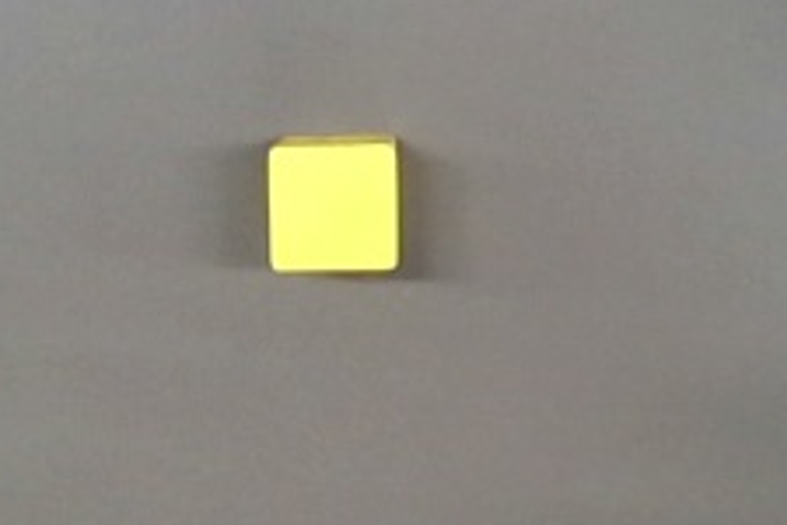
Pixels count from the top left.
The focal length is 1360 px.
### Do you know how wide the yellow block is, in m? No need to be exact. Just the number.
0.05

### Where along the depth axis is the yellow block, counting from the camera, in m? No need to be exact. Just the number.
0.53

